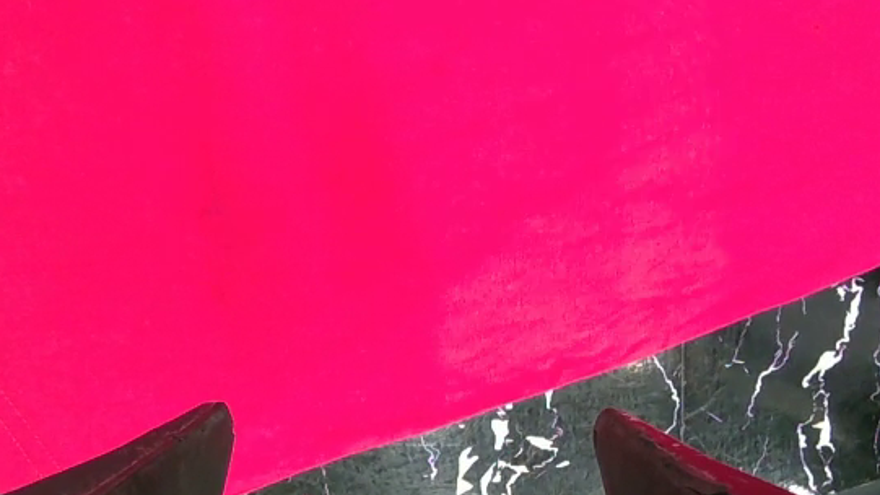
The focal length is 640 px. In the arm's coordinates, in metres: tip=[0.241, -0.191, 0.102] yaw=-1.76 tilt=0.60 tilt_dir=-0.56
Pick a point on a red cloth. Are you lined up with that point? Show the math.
Red cloth: at (366, 197)
Where the gripper would land, going straight down: (357, 322)
Offset right in the picture ≈ 0.005 m
Offset up in the picture ≈ 0.045 m
Picture right, in the arm's axes = (cos(yaw), sin(yaw)) = (cos(-1.76), sin(-1.76)) = (-0.188, -0.982)
Picture up, in the arm's axes = (-sin(yaw), cos(yaw)) = (0.982, -0.188)
Move = offset right × picture right + offset up × picture up = 0.005 × (-0.188, -0.982) + 0.045 × (0.982, -0.188) = (0.043, -0.013) m
New position = tip + move = (0.241, -0.191) + (0.043, -0.013) = (0.284, -0.204) m
Length of the move = √(0.043² + (-0.013)²) = 0.045 m
Lined up (within 0.02 m)? 0.045 ≥ 0.02, so no
